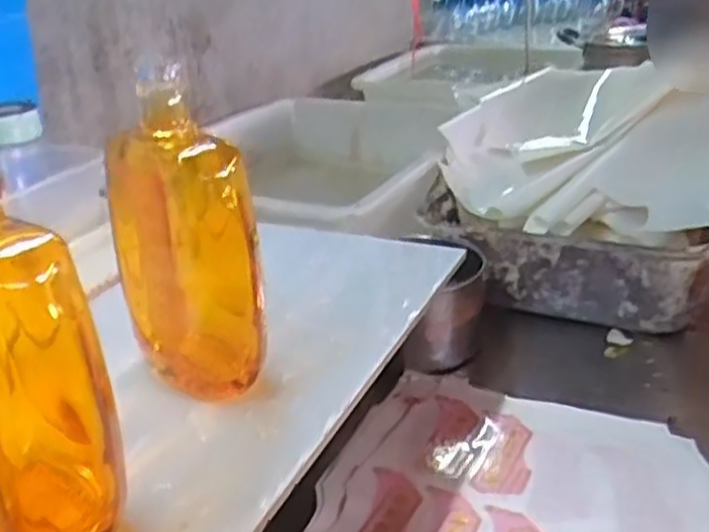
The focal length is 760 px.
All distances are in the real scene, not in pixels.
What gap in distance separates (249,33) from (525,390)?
0.720m

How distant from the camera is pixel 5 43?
0.739 metres

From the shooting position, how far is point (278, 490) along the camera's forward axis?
1.252 ft

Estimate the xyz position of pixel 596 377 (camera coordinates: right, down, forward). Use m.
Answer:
(0.216, 0.099, 0.678)

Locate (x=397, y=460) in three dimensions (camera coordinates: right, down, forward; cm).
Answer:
(3.4, 15.1, 58.8)

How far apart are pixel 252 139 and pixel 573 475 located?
889mm

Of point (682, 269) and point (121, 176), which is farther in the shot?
point (682, 269)

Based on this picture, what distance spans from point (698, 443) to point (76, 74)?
0.727m

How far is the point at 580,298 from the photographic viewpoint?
0.767 meters

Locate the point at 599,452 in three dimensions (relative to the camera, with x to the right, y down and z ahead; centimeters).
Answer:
(19.0, 14.5, 59.0)

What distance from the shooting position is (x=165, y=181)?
17.48 inches

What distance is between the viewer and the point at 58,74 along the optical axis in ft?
2.744

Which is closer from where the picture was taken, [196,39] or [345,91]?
[196,39]

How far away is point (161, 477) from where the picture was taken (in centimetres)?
39.7

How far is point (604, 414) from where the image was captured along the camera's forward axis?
0.633 metres

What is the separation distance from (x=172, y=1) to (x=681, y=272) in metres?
0.720

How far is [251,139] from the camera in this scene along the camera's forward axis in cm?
129.7

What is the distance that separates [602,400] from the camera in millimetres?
646

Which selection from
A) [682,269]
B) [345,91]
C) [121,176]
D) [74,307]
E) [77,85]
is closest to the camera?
[74,307]

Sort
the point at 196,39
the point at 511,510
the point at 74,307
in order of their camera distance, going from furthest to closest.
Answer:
the point at 196,39
the point at 511,510
the point at 74,307

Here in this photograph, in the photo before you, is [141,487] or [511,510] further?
[511,510]

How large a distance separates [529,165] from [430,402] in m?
0.372

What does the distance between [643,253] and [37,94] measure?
63.2 centimetres
